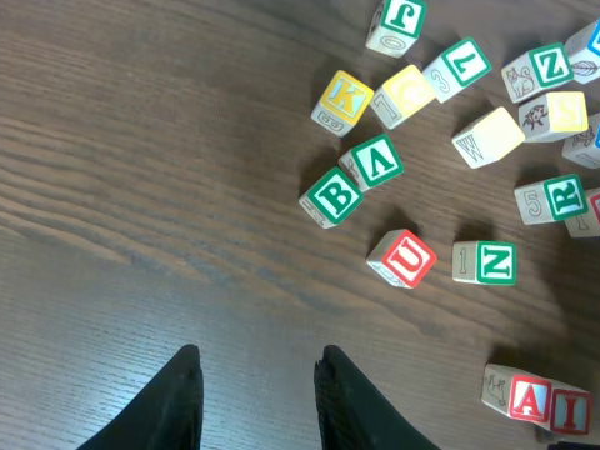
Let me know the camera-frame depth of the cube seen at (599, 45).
The cube seen at (599, 45) sits about 0.303 m away.
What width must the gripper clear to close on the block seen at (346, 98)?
I'd estimate 0.030 m.
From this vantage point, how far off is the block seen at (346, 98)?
It's 0.282 m away.
